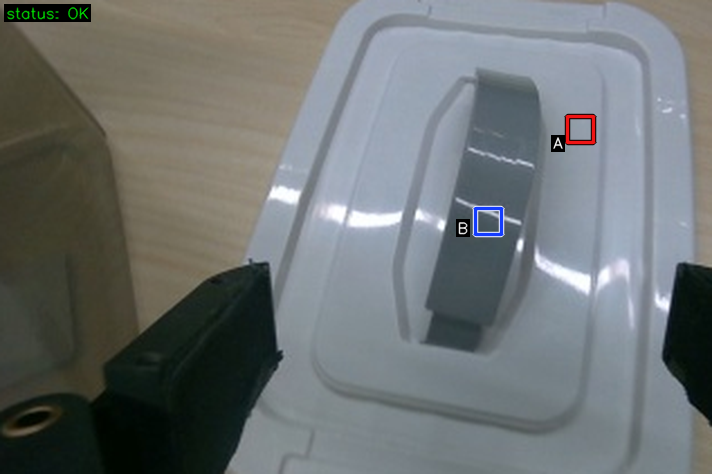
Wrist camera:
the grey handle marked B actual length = 10.2cm.
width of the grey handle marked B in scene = 2.3cm.
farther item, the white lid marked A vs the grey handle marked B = The white lid.
